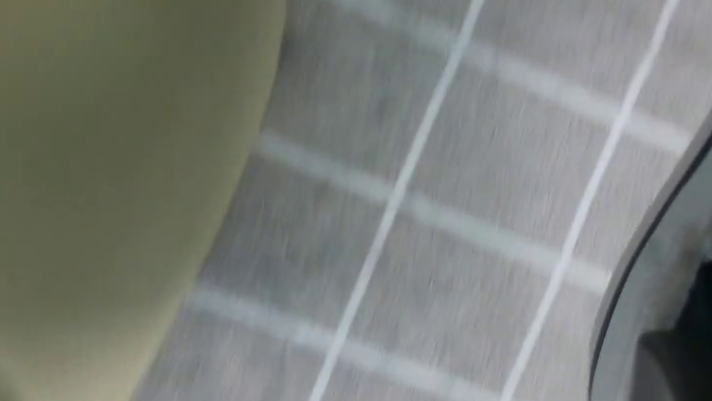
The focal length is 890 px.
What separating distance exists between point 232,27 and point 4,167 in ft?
0.20

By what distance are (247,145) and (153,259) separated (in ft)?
0.15

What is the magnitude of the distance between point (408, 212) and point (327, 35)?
0.168 ft

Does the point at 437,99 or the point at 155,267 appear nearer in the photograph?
the point at 155,267

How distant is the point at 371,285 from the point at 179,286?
0.189 feet

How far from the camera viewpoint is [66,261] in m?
0.16

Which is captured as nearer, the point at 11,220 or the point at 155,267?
the point at 11,220

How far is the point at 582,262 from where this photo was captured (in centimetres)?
24.7

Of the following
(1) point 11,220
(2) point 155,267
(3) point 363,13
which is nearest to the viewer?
(1) point 11,220

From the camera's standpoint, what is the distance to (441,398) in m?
0.25

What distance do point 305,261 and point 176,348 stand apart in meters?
0.04

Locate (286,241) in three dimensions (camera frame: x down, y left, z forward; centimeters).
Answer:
(1.1, 1.8, 23.3)

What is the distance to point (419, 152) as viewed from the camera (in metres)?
0.24

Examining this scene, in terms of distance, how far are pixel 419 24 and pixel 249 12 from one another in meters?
0.05

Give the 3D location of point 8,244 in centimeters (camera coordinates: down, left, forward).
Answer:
(0.7, 5.9, 15.0)

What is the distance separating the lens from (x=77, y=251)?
16.1cm

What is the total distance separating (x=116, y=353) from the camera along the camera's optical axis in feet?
0.59

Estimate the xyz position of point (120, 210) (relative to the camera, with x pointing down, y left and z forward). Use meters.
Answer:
(0.002, 0.045, 0.168)

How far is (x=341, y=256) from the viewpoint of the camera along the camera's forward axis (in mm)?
236

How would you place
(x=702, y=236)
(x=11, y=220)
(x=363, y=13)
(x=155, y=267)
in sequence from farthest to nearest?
1. (x=363, y=13)
2. (x=155, y=267)
3. (x=11, y=220)
4. (x=702, y=236)

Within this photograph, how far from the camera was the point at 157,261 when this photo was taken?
183 mm

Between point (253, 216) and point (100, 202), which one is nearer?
point (100, 202)

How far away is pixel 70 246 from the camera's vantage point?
0.16 m
